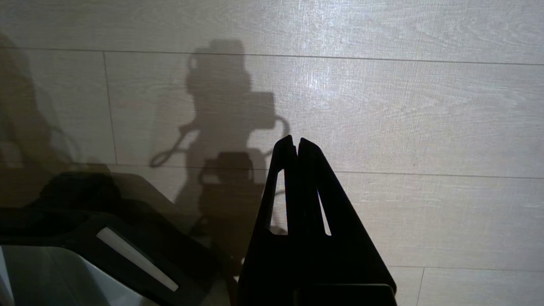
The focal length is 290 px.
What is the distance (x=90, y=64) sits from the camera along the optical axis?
0.48 metres

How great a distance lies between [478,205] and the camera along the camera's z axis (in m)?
0.54

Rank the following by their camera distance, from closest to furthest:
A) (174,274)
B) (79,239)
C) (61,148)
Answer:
1. (79,239)
2. (174,274)
3. (61,148)

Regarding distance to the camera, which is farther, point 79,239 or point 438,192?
point 438,192

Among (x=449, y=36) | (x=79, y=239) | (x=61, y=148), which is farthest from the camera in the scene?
(x=61, y=148)

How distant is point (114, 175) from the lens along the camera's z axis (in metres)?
0.53

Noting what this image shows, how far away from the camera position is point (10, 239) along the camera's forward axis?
0.947 feet

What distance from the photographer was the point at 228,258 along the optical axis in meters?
0.57

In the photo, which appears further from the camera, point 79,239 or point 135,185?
point 135,185

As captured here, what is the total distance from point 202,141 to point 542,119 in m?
0.59

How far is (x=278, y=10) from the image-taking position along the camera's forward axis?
457 millimetres

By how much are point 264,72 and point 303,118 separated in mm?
101

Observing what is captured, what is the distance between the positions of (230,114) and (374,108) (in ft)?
0.81

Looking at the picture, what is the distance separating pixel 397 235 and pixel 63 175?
639 millimetres

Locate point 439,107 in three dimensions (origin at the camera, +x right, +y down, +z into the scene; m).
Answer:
(0.287, -0.078, 0.490)

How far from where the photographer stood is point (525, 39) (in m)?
0.46

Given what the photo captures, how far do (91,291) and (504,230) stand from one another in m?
0.69

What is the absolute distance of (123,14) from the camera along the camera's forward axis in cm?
46.3

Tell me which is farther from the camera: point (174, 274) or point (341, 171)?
point (341, 171)

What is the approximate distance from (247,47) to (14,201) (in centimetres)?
52.6

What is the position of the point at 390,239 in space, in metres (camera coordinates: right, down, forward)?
(0.231, 0.170, 0.557)

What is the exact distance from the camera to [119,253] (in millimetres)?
321

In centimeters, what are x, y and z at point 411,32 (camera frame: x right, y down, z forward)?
(22.4, -19.3, 46.1)
